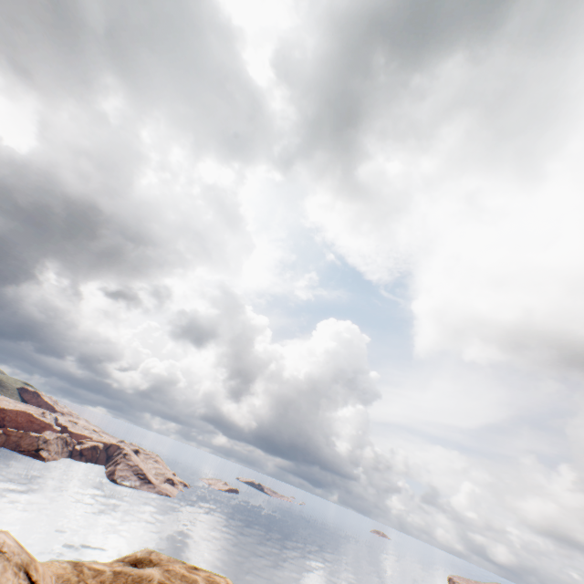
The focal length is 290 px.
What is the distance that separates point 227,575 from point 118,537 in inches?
1210

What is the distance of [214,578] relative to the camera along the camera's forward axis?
18.5 feet

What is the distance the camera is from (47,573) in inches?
136

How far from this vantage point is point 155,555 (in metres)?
6.28

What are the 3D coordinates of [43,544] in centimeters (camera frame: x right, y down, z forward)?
(-5221, 5298, 6131)

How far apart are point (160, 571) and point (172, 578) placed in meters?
0.26

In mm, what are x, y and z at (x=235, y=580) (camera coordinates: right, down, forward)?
(-14810, 76220, 77062)

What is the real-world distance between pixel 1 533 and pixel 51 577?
814mm

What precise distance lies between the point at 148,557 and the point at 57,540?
9068 cm

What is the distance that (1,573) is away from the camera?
285cm

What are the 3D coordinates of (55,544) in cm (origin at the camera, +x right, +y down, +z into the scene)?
(-5099, 5433, 6288)

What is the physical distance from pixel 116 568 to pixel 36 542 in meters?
89.1

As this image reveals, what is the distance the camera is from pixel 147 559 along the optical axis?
20.0ft

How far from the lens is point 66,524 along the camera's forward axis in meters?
73.1

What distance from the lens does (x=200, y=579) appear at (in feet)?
17.5

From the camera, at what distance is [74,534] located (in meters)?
69.8

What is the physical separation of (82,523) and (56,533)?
428 inches

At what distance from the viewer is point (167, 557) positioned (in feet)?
20.4
